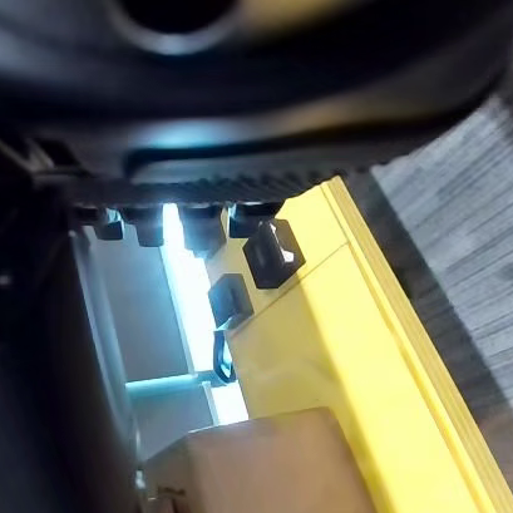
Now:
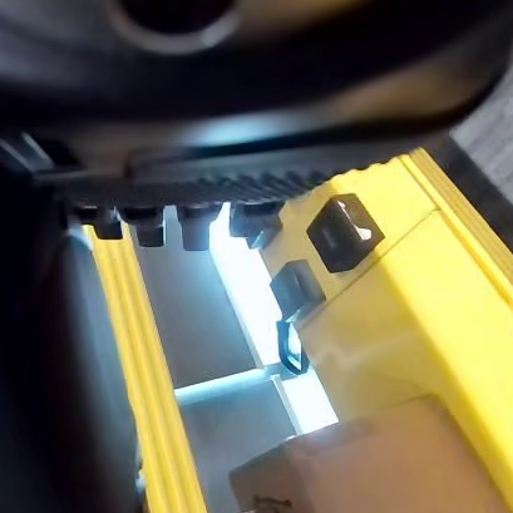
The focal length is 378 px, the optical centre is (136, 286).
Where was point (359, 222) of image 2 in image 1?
[285, 245]
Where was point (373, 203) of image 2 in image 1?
[298, 230]
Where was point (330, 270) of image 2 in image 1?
[258, 286]
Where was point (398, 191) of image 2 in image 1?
[319, 222]
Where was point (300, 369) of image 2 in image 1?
[229, 378]
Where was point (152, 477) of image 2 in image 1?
hidden
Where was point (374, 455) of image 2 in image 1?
[266, 456]
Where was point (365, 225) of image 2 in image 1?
[290, 248]
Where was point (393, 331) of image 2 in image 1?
[303, 348]
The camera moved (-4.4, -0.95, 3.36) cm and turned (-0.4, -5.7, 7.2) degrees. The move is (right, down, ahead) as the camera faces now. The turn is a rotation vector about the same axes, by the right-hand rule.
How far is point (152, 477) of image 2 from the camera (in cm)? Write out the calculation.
Same point in image 1: hidden, so can't triangulate
Estimated depth ~ 27.4 cm
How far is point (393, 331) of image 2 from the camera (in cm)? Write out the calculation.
Same point in image 1: (303, 348)
Lens distortion: small
Corrected for the turn = (303, 348) rotated by (0.4, 5.7, -7.2) degrees = (357, 324)
Shift in x = 357 - 393 = -36 px
Pixels from centre = 357 - 136 = 221 px
Depth = (focal length * move right - pixels from centre * move ahead) / shift = (378 * (-4.4) - 221 * 3.36) / (-36) = (-1663.2 - 742.56) / (-36) = -2405.76 / (-36) = 66.8 cm
